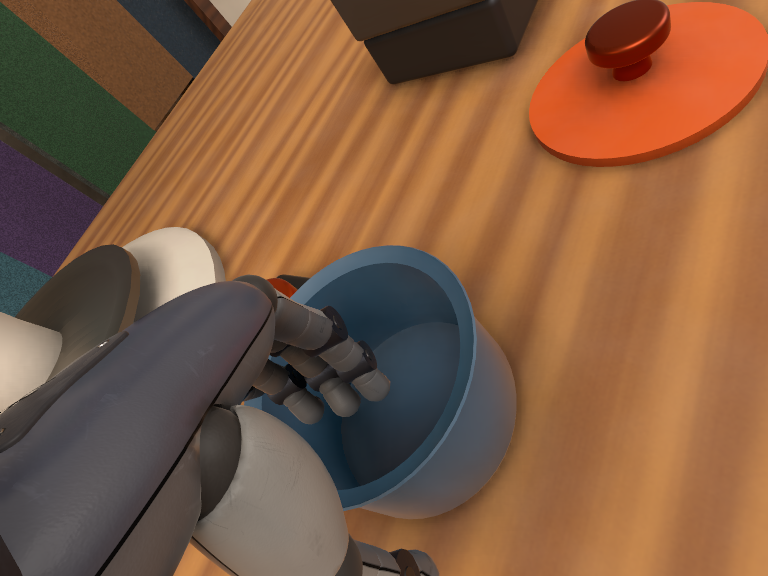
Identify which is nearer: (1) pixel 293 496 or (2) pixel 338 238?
(1) pixel 293 496

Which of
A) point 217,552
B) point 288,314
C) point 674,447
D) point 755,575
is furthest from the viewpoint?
point 674,447

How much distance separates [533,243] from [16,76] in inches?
58.85

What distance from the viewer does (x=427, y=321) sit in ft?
1.001

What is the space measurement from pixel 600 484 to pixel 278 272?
1.057 feet

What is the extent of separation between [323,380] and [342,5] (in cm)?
37.4

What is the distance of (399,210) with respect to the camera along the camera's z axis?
0.389 metres

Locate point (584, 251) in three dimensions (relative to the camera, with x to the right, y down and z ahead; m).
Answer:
(0.122, -0.022, 0.277)

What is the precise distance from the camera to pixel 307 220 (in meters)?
0.457

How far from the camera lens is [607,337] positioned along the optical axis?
24.5 cm

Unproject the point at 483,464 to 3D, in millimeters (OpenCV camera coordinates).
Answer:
(48, 86, 220)

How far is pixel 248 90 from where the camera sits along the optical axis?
2.434ft

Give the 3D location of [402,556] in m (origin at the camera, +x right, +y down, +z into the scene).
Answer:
(0.006, 0.081, 0.138)

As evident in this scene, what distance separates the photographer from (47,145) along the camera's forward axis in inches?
49.84

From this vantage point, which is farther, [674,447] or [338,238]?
[338,238]

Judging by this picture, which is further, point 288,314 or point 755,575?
point 755,575

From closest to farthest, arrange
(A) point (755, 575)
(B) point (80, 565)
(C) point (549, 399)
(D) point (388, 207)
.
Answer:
(B) point (80, 565) < (A) point (755, 575) < (C) point (549, 399) < (D) point (388, 207)

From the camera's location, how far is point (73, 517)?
0.209 ft

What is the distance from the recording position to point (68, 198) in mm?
1316

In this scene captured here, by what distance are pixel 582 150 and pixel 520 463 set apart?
0.206 metres

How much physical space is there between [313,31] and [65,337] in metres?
0.563

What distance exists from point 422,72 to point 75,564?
19.02 inches

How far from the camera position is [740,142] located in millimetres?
260
